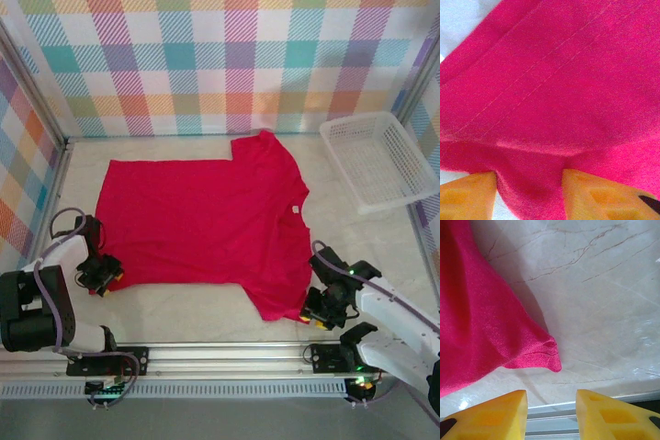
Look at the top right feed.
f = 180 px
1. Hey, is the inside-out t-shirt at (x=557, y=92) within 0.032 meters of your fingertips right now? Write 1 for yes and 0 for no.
0
